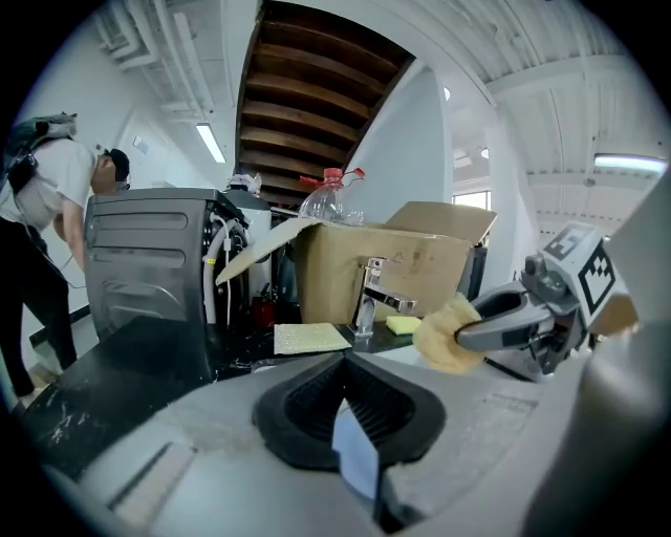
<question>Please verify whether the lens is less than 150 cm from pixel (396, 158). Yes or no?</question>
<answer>Yes</answer>
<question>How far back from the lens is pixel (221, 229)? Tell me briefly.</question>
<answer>Its depth is about 38.7 cm.</answer>
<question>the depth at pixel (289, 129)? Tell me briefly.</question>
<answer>It's roughly 125.1 cm from the lens.</answer>
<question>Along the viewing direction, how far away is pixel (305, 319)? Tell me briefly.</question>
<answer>Maybe 48.1 cm.</answer>
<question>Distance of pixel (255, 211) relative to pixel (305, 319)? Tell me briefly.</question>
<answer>91.8 cm or so.</answer>
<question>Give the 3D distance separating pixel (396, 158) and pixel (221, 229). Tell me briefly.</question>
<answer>My estimate is 132.7 cm.</answer>
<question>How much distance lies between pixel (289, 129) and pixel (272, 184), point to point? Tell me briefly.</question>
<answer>approx 69.4 cm</answer>
